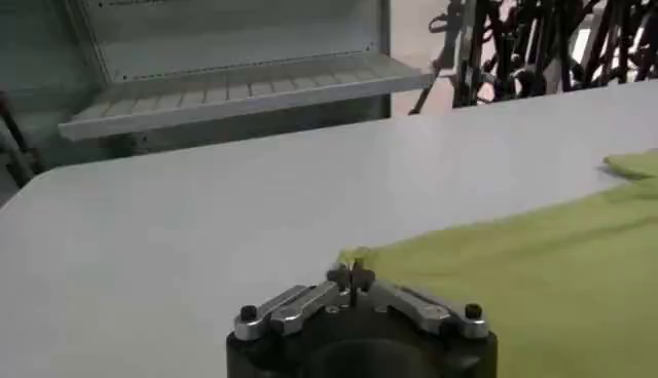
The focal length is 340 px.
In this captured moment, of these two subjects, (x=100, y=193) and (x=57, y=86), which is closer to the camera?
(x=100, y=193)

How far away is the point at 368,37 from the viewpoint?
46.11 inches

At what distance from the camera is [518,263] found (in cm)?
22.7

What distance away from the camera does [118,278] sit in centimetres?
23.8

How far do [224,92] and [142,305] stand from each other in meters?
0.750

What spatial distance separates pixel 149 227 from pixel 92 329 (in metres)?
0.101

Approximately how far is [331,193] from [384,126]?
176 mm

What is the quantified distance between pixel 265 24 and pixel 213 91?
339mm

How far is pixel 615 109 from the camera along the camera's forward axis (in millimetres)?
452

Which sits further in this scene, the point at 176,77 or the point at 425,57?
the point at 425,57

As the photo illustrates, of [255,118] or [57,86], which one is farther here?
[255,118]

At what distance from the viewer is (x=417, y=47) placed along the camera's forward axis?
1.244m

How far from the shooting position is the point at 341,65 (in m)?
1.041

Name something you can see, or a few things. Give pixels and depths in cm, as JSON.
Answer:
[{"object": "cloth", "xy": [536, 267], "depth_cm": 22.3}]

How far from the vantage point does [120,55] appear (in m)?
1.000

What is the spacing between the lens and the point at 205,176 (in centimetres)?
36.3

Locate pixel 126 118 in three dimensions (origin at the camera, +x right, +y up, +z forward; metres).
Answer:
(-0.463, 0.170, 0.767)

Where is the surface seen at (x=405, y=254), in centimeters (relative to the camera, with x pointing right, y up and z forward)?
(5.3, -4.3, 24.0)
